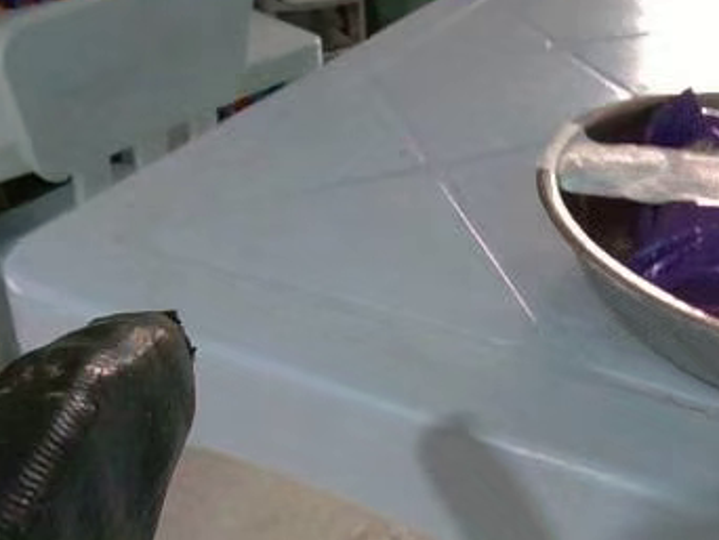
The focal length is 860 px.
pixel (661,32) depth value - 51.7 centimetres
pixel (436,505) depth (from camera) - 21.6 centimetres
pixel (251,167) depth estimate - 33.6 centimetres
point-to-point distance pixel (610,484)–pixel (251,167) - 19.4 centimetres
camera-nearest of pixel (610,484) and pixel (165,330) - pixel (165,330)
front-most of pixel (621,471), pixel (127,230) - pixel (621,471)
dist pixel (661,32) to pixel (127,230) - 36.7 centimetres
